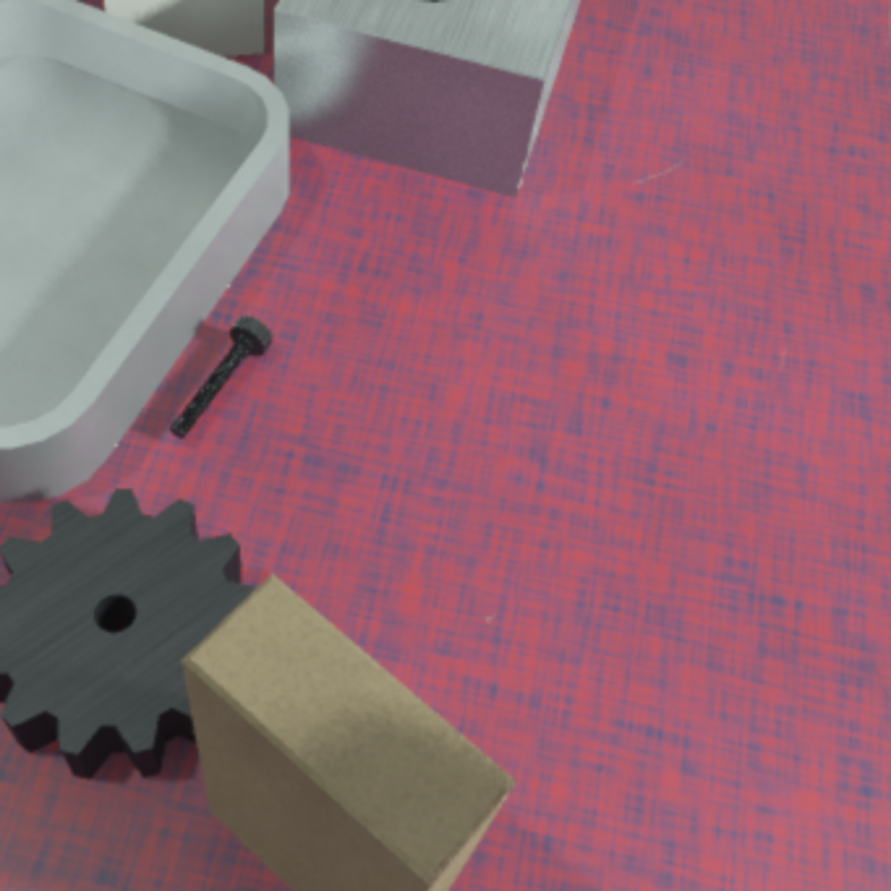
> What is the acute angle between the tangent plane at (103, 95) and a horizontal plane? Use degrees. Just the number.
1
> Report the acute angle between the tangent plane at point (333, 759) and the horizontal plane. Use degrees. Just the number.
0
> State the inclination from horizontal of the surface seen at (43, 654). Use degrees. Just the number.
0
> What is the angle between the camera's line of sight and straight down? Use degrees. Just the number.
33
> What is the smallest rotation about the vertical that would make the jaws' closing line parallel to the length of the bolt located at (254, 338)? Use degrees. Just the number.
61
